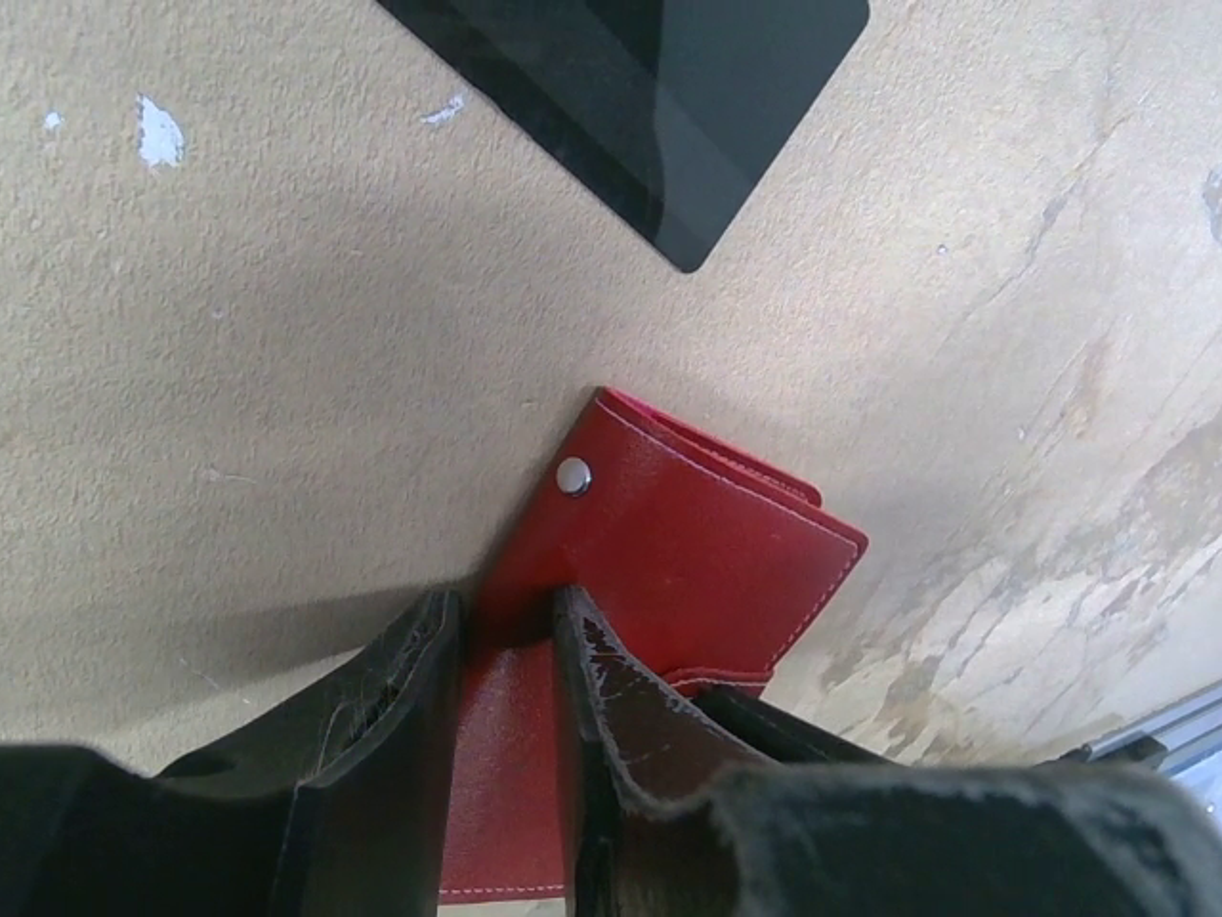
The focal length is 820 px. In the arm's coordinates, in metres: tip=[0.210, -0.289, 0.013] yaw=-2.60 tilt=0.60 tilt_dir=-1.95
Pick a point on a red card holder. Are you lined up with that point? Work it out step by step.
Red card holder: pixel (705, 553)
Going straight down, the gripper lands at: (498, 597)
Error right in the image ≈ 0.042 m
Error up in the image ≈ 0.000 m
Image right, in the arm's axes = (cos(yaw), sin(yaw)) = (cos(-2.60), sin(-2.60)) = (-0.857, -0.516)
Image up, in the arm's axes = (-sin(yaw), cos(yaw)) = (0.516, -0.857)
Move = error right × image right + error up × image up = 0.042 × (-0.857, -0.516) + 0.000 × (0.516, -0.857) = (-0.036, -0.022) m
New position = tip + move = (0.210, -0.289) + (-0.036, -0.022) = (0.174, -0.311) m
Distance to move = √((-0.036)² + (-0.022)²) = 0.042 m
Lined up (within 0.02 m)? 0.042 ≥ 0.02, so no
